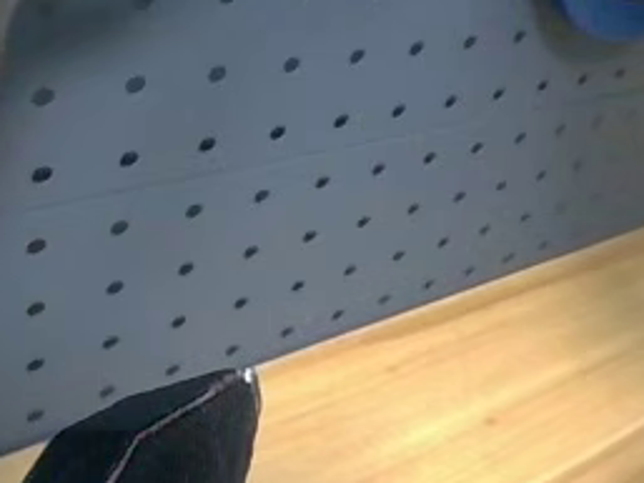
[INFO] real distance pixel (33,241) to pixel (499,33): 6.6in.
[INFO] pixel (499,33) depth from viewpoint: 13.5in.
[INFO] nearer to lens (pixel (33,241) / pixel (372,354)): Pixel (33,241).
